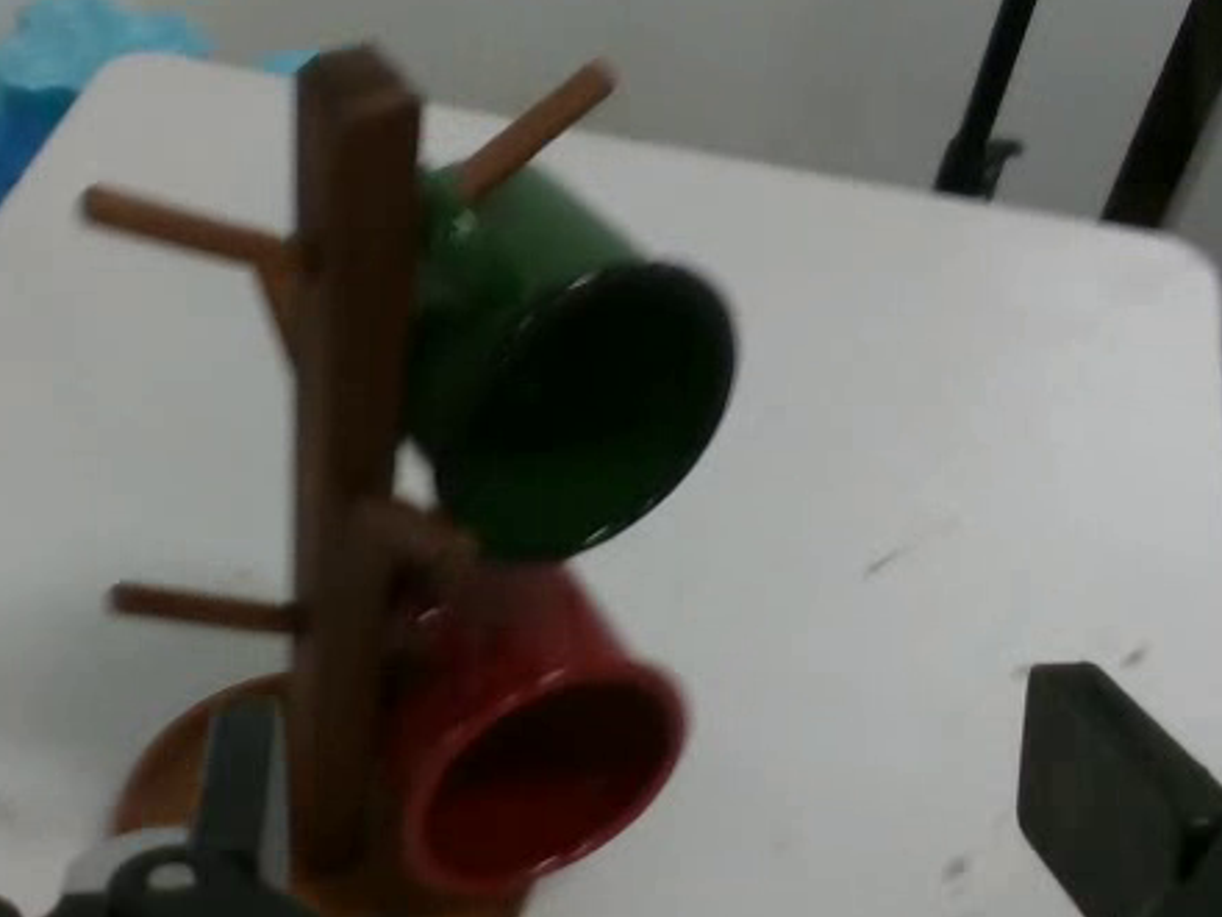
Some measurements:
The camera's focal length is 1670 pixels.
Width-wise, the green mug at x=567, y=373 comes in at 8.5 centimeters.
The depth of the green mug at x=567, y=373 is 45.5 centimeters.
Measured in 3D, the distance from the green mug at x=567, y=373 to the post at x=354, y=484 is 6.8 centimeters.
